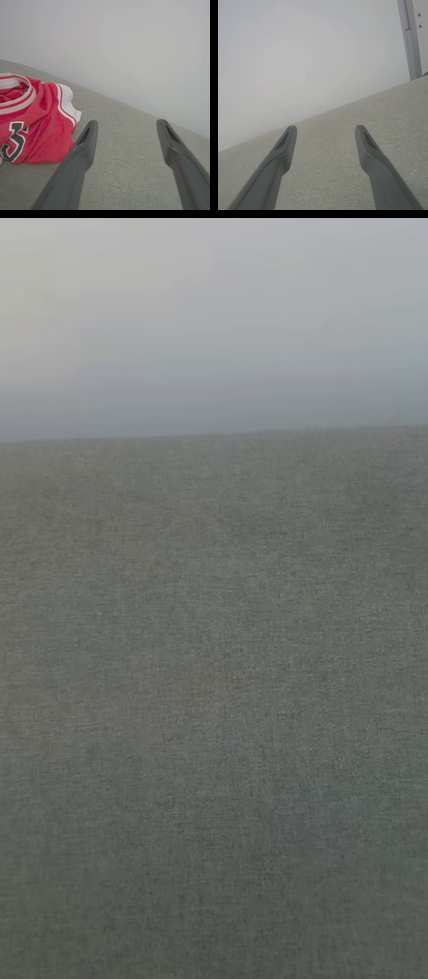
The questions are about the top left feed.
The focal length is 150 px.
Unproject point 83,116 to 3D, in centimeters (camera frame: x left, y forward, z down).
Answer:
(4.8, 34.4, 2.6)

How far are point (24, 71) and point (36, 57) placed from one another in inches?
7.07

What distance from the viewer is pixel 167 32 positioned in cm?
46.9

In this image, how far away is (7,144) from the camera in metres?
0.189

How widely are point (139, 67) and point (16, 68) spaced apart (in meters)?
0.389

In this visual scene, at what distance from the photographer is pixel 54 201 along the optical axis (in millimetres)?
60

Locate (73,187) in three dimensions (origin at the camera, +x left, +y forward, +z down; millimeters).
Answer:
(14, 69, 36)

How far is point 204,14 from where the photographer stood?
42.2 cm

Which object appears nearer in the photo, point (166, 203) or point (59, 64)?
point (166, 203)

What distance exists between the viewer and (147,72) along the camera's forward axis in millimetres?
556

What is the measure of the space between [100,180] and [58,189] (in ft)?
0.619

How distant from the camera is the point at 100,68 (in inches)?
22.60

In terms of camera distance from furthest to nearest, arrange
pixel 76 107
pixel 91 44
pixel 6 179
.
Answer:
pixel 91 44 → pixel 76 107 → pixel 6 179

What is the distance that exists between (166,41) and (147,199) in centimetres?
47.3

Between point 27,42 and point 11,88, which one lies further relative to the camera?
point 27,42

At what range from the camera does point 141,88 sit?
23.33 inches

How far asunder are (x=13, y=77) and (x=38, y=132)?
0.339 ft

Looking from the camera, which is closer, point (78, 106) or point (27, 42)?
point (78, 106)

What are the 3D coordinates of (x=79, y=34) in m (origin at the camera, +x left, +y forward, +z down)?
(0.087, 0.520, -0.243)

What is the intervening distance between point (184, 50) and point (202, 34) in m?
0.073

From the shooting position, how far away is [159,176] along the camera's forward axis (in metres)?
0.271

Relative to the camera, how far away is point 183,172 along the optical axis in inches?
2.49

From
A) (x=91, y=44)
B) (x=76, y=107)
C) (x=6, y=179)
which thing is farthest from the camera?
(x=91, y=44)
